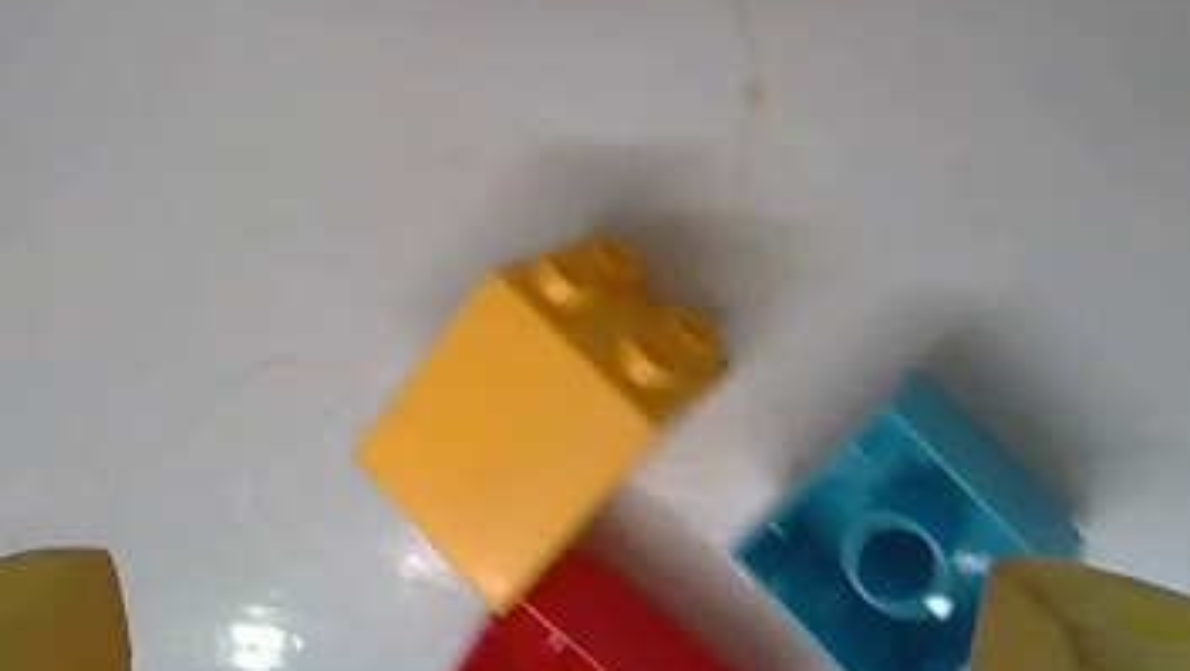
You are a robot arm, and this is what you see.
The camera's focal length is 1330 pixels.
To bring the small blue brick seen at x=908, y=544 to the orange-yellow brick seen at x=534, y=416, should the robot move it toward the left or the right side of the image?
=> Left.
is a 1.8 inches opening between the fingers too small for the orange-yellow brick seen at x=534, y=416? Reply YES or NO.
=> NO.
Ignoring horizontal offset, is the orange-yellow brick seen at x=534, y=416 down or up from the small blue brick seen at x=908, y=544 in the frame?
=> Up.
